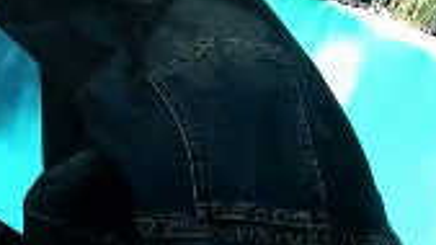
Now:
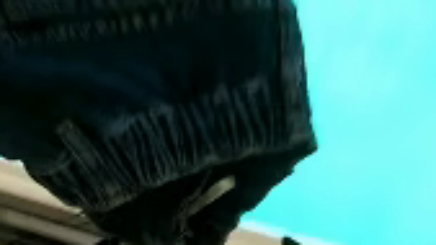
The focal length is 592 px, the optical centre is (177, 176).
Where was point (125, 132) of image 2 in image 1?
out of view
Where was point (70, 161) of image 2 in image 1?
out of view
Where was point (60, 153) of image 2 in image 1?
out of view
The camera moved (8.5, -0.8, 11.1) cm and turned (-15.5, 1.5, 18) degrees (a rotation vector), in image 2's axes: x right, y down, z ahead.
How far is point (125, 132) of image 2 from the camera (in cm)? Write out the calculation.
Same point in image 1: out of view, so can't triangulate
Estimated depth ≈ 31.3 cm
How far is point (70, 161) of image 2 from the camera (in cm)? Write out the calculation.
Same point in image 1: out of view, so can't triangulate
Estimated depth ≈ 30.6 cm
